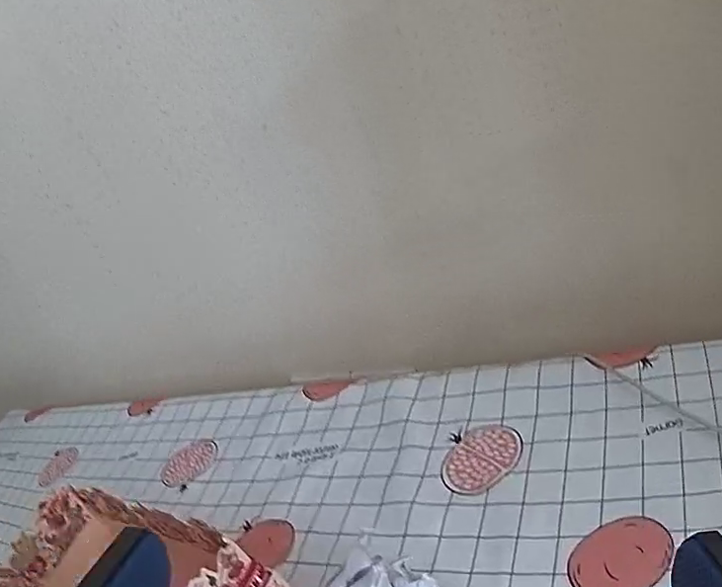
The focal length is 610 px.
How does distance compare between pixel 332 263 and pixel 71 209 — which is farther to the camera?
pixel 71 209

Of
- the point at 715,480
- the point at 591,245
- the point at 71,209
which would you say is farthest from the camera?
the point at 71,209

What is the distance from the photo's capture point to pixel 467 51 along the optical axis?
44.6 cm

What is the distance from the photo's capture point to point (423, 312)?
0.610m

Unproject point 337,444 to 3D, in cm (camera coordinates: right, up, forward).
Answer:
(-2.3, -13.7, 54.2)

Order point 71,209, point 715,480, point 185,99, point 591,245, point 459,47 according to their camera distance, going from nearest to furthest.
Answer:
point 715,480
point 459,47
point 591,245
point 185,99
point 71,209

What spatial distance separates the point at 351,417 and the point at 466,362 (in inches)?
5.65

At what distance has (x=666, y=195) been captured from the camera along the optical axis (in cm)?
45.3

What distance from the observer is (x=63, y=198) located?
687 millimetres

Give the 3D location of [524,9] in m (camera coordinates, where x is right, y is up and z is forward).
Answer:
(0.118, 0.217, 0.411)

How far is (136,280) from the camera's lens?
72.6cm

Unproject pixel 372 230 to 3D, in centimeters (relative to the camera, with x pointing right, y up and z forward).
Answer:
(1.1, 5.9, 57.4)

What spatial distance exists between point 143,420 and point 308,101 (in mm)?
443

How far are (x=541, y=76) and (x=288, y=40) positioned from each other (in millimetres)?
212

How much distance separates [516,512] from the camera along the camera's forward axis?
402 millimetres

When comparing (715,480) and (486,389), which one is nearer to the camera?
(715,480)

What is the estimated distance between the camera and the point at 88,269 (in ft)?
2.449

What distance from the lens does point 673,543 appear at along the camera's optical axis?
1.067 feet

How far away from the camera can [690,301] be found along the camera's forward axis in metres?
0.497

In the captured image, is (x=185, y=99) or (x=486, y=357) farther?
(x=486, y=357)

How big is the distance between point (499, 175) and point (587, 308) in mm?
155

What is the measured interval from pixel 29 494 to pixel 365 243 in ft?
1.835

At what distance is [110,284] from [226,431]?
0.272 meters
